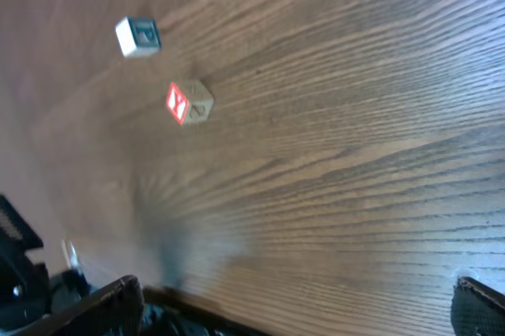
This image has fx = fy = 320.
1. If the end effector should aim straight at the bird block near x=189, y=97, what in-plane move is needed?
3.9 inches to the left, 0.6 inches up
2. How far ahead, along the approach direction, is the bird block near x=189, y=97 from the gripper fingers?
Around 9.1 inches
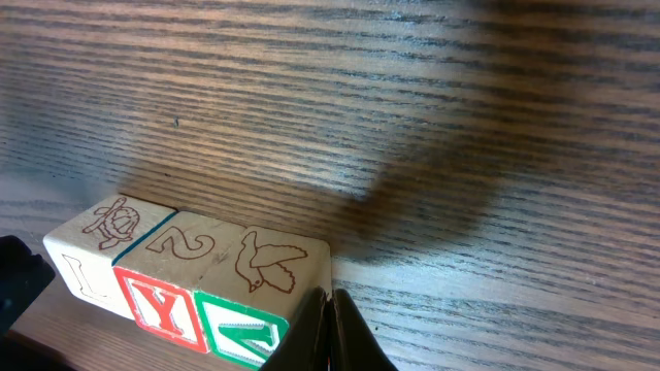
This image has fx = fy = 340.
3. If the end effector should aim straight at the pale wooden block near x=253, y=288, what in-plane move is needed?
0.8 inches to the left, 0.3 inches up
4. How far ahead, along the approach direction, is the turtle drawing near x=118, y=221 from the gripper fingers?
Around 1.1 inches
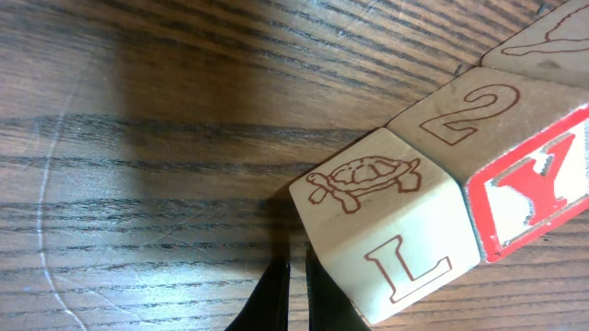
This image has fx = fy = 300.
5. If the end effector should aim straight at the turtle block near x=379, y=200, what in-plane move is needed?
0.7 inches to the right, 1.5 inches up
